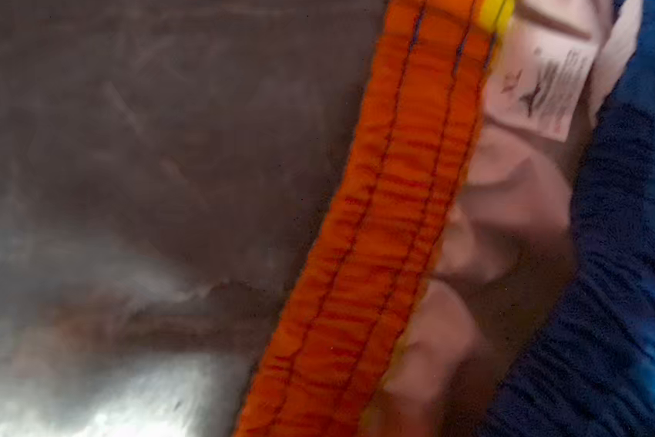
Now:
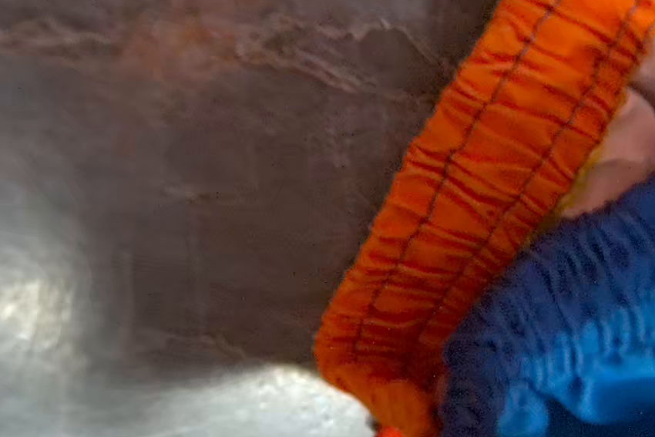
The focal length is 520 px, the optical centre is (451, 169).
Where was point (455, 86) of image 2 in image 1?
[290, 308]
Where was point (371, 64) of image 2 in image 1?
[219, 309]
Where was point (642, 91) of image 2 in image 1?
[446, 273]
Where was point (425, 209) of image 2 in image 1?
[281, 404]
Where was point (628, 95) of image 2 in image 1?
[434, 281]
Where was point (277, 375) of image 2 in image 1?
out of view
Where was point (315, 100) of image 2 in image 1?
[176, 347]
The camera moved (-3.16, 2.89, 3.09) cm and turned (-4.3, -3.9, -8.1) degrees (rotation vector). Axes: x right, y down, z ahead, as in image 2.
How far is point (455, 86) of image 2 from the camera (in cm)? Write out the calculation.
Same point in image 1: (290, 308)
Lens distortion: small, but non-square pixels can throw off triangulation
Estimated depth ≈ 8.9 cm
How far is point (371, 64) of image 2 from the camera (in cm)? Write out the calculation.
Same point in image 1: (219, 309)
Lens distortion: small, but non-square pixels can throw off triangulation
Estimated depth ≈ 8.5 cm
